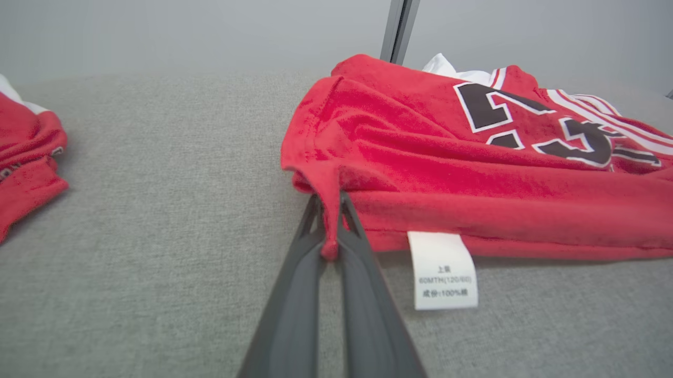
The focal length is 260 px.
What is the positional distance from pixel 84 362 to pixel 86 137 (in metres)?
0.176

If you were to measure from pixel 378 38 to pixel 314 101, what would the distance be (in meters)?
0.518

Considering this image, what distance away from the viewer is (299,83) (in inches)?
11.28

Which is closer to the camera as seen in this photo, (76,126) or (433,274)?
(433,274)

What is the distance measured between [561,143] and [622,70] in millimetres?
967

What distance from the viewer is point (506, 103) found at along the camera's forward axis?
0.199m

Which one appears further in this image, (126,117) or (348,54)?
(348,54)

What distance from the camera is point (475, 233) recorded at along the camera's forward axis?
129mm

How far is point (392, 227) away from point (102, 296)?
14.2 centimetres

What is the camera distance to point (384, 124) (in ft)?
0.593

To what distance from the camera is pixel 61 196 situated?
0.156 metres

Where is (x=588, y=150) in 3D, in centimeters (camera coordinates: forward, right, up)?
(17.0, 17.3, 2.2)

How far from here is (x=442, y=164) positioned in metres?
0.159

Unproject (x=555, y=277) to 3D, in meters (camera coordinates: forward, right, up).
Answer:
(0.140, 0.123, -0.053)

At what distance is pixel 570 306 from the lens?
0.130m

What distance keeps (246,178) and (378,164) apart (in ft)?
0.287

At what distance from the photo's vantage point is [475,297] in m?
0.107

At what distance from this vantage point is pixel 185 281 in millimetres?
126

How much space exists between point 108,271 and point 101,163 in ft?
0.309

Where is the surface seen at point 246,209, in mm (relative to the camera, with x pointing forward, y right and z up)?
(156, -54, -16)

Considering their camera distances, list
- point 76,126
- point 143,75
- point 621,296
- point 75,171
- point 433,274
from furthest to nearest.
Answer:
point 143,75
point 76,126
point 75,171
point 621,296
point 433,274

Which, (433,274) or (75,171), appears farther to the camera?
(75,171)

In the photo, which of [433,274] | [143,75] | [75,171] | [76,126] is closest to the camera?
[433,274]
